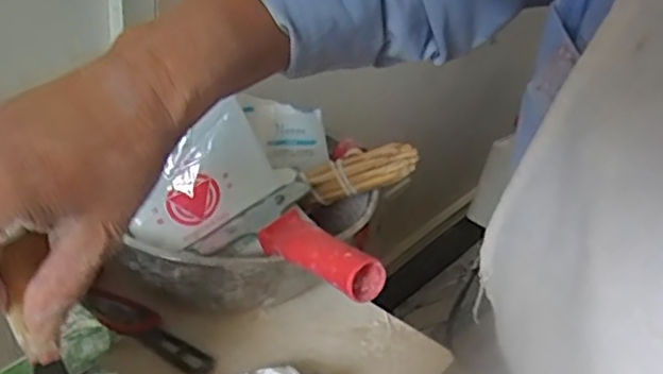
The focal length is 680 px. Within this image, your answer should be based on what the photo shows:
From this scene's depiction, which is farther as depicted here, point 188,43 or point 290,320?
point 290,320

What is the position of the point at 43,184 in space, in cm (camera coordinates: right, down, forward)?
(-10.6, -0.1, 24.9)

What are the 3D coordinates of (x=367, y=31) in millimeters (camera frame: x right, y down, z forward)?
(19, -81, 354)

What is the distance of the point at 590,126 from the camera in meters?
0.20

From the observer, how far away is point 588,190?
0.20 m

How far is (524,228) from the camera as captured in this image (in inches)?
8.92

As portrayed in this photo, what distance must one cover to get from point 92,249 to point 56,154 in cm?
4.5

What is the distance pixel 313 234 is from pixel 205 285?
0.10 metres

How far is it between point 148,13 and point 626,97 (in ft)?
1.75

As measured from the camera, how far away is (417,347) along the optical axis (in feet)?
1.79

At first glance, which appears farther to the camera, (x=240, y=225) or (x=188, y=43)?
(x=240, y=225)

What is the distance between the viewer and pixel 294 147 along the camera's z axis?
0.59 metres

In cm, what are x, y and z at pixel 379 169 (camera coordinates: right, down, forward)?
(3.9, -1.4, 54.5)

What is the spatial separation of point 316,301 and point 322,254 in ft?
0.51

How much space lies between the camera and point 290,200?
522 millimetres

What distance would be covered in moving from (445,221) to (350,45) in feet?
3.83

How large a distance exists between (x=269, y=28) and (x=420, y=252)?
1198mm

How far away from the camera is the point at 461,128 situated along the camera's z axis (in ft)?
4.21

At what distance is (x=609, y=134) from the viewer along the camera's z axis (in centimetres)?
19.8

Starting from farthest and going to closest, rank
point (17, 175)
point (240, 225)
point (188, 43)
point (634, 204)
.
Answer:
point (240, 225), point (188, 43), point (17, 175), point (634, 204)

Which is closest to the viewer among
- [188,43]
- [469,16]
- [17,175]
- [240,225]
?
[17,175]

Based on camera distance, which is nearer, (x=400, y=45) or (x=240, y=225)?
(x=400, y=45)

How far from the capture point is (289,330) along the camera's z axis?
1.774ft
